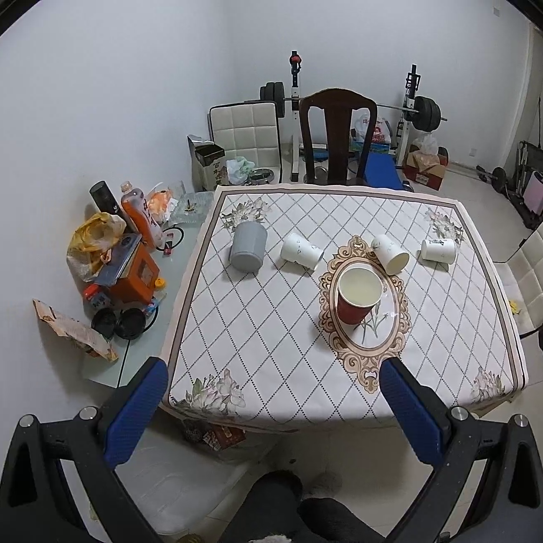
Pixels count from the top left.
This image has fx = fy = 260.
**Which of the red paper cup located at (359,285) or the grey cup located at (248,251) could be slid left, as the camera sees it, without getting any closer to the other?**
the grey cup

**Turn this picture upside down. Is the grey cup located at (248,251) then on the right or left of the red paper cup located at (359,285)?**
right

